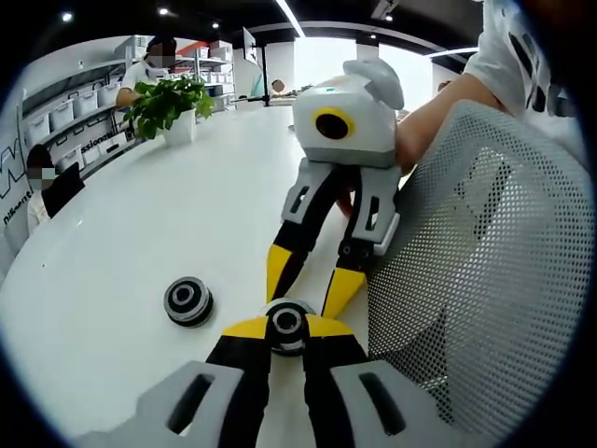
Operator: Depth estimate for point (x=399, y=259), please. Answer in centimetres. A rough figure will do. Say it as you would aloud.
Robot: eighteen centimetres
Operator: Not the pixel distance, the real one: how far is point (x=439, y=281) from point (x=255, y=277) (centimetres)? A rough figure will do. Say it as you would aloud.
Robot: sixteen centimetres
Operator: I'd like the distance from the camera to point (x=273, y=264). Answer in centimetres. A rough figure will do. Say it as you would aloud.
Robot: fifteen centimetres
